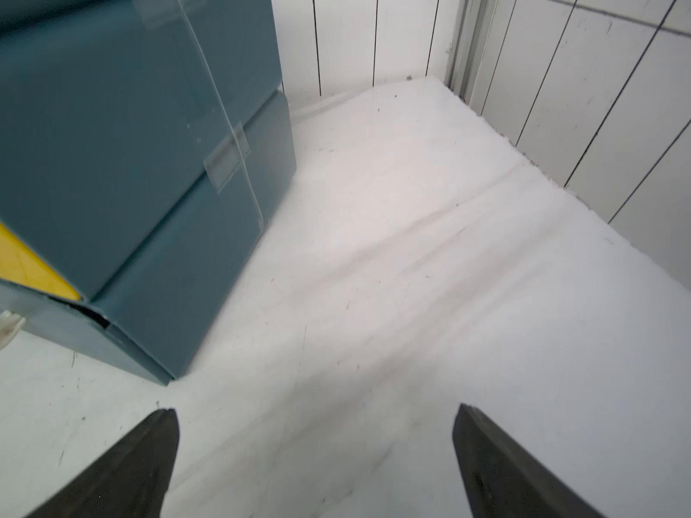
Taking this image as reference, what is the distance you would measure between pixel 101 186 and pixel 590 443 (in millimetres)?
234

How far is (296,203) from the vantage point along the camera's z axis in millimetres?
265

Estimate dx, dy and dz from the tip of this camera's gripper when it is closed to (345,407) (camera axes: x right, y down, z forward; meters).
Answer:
(0.009, 0.023, 0.060)

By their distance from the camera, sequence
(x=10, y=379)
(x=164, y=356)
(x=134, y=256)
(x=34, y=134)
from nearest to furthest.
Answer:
(x=34, y=134) < (x=134, y=256) < (x=164, y=356) < (x=10, y=379)

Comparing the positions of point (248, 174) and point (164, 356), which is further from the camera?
point (248, 174)

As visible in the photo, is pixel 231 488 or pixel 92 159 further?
pixel 231 488

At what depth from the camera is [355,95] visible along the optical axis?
16.31 inches

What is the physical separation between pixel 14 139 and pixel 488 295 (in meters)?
0.23

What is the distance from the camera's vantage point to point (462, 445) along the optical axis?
9.6 cm

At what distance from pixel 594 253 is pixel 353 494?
219 mm

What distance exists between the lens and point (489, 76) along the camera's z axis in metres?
0.38

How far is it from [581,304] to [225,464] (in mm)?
223

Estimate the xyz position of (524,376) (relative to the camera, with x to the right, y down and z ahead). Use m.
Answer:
(0.095, 0.059, 0.167)

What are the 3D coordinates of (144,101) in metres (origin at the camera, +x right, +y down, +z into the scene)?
(-0.083, -0.060, 0.111)

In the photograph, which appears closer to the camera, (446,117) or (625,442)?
(625,442)

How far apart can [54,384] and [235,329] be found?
11.4 centimetres

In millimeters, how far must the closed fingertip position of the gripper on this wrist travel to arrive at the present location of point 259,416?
74

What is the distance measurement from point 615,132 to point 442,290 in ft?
0.68

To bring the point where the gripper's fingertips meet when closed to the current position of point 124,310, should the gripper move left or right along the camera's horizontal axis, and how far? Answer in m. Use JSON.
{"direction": "left", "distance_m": 0.085}

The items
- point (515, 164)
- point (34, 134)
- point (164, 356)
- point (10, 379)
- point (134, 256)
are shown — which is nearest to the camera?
point (34, 134)

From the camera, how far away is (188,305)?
0.512 feet

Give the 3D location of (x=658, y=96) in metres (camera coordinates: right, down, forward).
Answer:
(0.224, -0.110, 0.236)

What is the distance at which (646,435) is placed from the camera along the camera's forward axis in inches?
5.90

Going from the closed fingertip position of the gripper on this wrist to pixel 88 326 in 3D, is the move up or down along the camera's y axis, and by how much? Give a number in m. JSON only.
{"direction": "up", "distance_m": 0.024}

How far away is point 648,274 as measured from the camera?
21.1cm

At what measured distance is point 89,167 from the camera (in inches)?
3.67

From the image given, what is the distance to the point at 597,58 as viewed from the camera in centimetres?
27.1
